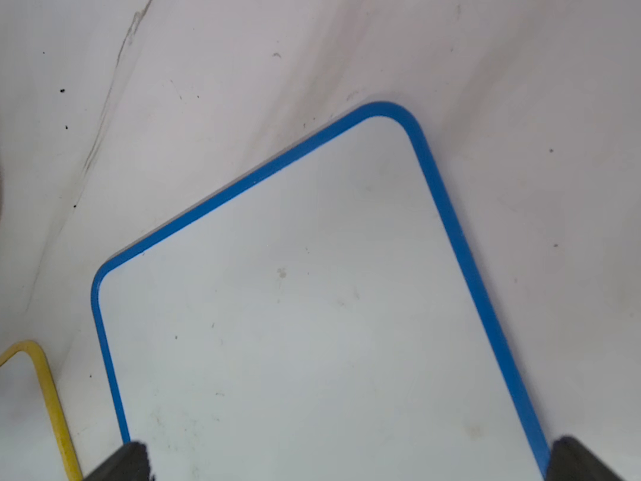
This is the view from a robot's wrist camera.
the surface at column 9, row 369 ↔ the surface at column 146, row 411 distance	13.5 centimeters
est. distance the surface at column 221, row 52 to the surface at column 424, row 234	14.8 centimeters
nearer the camera, the surface at column 146, row 411 or the surface at column 424, row 234	the surface at column 424, row 234
